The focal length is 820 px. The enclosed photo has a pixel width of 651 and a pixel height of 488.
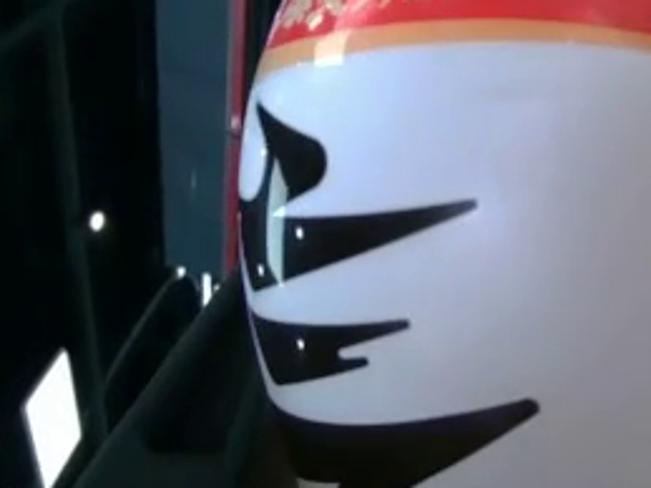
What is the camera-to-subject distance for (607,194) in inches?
2.37

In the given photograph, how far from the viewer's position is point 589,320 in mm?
62

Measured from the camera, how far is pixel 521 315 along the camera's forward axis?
0.063 m

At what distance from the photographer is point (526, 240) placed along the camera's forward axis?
0.203 ft
